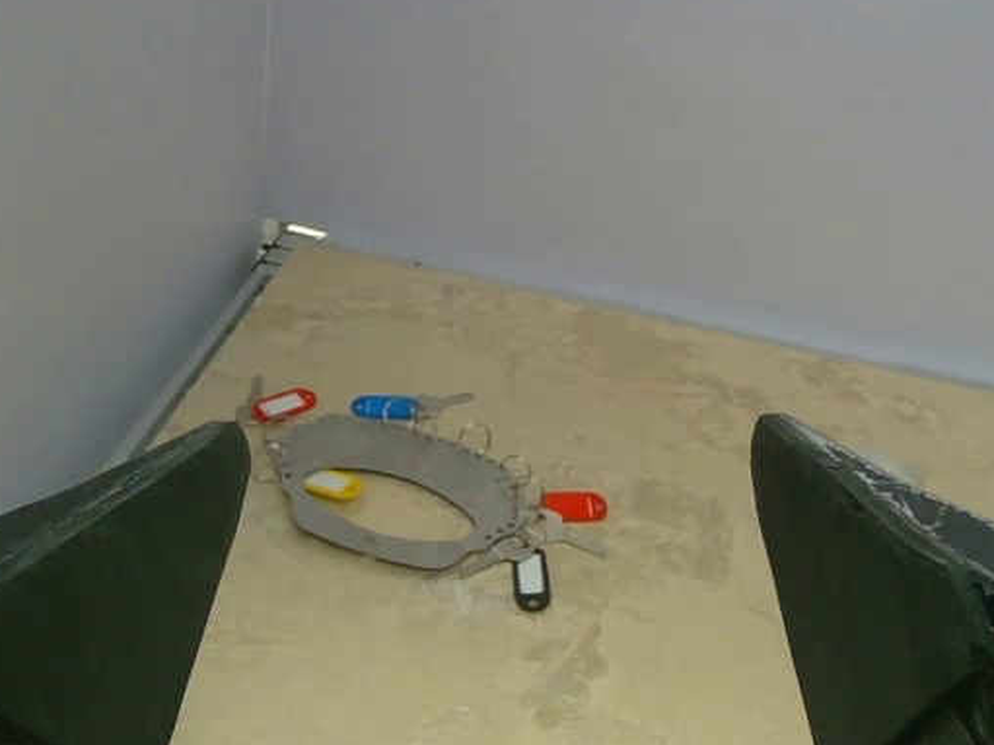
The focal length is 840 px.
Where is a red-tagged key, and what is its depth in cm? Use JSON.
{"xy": [580, 506], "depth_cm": 56.0}
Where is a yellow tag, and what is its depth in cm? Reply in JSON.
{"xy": [339, 487], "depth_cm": 52.8}
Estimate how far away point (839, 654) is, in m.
0.107
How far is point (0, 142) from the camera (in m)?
0.396
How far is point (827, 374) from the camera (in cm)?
75.5
